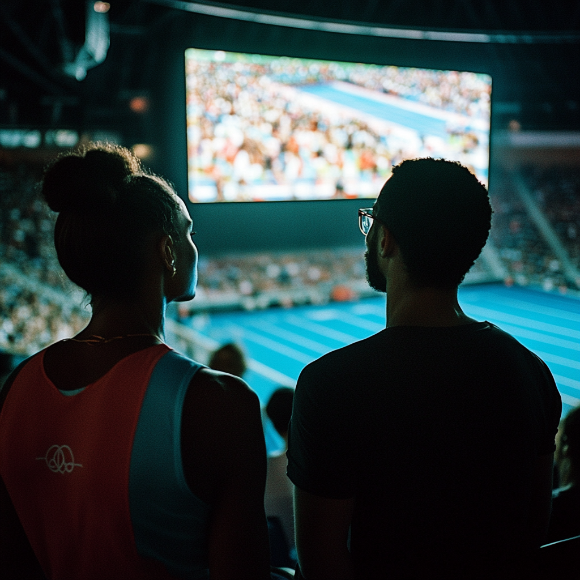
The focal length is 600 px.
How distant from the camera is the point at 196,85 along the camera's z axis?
6176mm

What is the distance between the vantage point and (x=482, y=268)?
1484cm

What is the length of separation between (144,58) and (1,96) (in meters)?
2.54

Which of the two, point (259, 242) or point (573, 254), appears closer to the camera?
point (259, 242)

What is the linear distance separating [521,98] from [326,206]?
22.3ft

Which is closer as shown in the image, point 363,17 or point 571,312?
point 363,17

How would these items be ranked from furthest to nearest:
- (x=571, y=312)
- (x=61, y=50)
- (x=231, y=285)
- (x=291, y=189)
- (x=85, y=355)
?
1. (x=231, y=285)
2. (x=571, y=312)
3. (x=291, y=189)
4. (x=61, y=50)
5. (x=85, y=355)

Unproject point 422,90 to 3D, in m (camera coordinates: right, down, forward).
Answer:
(1.59, -2.39, 7.18)

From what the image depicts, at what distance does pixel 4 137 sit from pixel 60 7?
797 cm

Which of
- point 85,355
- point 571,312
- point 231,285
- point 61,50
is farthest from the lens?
point 231,285

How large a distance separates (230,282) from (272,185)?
6.32 metres

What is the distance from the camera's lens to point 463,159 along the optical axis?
6965 millimetres

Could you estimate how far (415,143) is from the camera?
7203mm

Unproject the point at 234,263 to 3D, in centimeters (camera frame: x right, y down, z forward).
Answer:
(-129, -62, 1393)

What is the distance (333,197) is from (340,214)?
90 centimetres

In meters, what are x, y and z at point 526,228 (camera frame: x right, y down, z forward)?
(6.01, -1.56, 15.26)

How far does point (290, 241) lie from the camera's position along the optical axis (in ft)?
26.1

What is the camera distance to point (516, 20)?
8.25 metres

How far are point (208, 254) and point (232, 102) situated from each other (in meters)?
1.97

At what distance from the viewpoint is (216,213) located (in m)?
7.71

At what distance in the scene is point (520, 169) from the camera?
49.8 ft

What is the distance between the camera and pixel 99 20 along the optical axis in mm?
4277

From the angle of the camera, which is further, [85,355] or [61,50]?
[61,50]
